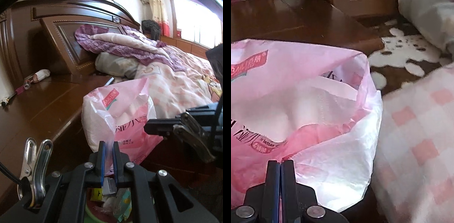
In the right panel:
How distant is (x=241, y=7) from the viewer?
1.139ft

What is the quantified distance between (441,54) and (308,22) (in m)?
0.22

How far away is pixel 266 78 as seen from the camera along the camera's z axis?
0.12 metres

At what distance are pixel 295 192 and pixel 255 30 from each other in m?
0.23

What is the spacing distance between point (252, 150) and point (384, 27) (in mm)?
354

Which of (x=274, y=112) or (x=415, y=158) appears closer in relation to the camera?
(x=274, y=112)

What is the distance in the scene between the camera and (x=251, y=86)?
4.79 inches

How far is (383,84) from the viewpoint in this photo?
28.1cm

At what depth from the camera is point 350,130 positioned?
0.13m

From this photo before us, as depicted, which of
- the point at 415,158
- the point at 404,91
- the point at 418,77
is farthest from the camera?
the point at 418,77

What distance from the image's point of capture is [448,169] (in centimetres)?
14.7

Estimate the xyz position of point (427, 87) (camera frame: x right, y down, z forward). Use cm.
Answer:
(7.5, -2.0, 18.9)

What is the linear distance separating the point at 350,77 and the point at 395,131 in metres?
0.07

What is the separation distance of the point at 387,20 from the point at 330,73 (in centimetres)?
32.5

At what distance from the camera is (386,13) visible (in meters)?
0.39

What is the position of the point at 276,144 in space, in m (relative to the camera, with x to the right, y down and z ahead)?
(-0.036, 0.018, 0.119)

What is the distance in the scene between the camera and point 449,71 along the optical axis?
0.664ft

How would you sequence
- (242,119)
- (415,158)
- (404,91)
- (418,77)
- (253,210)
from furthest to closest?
(418,77), (404,91), (415,158), (242,119), (253,210)

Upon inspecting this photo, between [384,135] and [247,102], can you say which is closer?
[247,102]

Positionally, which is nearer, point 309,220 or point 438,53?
point 309,220

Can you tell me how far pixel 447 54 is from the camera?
330 mm

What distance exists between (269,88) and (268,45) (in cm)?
2.7

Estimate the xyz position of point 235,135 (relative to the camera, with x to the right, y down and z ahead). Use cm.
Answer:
(-6.1, 1.5, 12.0)
